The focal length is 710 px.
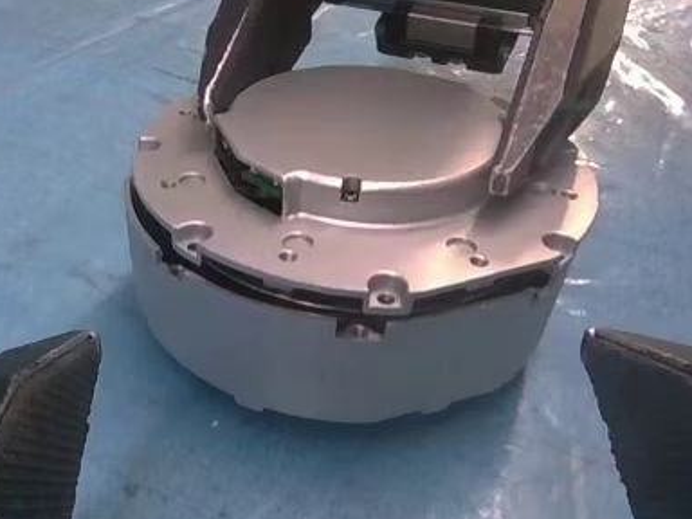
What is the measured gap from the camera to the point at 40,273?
0.171 metres

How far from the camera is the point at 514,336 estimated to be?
0.133 meters

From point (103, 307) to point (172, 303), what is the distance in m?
0.045

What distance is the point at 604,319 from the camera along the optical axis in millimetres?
181

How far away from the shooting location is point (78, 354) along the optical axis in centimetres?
9.2

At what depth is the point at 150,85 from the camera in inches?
10.50

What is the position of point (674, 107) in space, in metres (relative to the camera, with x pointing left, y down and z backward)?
(-0.121, -0.056, -0.281)

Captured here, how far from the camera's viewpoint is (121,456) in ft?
0.441

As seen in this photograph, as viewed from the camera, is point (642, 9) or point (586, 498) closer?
point (586, 498)

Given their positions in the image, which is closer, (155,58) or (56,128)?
(56,128)

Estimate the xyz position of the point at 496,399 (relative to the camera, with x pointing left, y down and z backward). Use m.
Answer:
(-0.032, 0.030, -0.155)

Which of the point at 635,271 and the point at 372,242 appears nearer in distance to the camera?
the point at 372,242

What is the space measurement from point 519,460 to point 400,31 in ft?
0.361

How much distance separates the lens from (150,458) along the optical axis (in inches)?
5.31

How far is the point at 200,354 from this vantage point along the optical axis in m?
0.129

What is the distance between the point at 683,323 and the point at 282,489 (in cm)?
11.0

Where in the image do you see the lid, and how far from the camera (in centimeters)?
[363,127], 14.2 centimeters

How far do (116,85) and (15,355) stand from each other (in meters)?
0.202

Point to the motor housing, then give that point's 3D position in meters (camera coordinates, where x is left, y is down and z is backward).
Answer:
[355,368], at (-0.002, 0.019, -0.122)
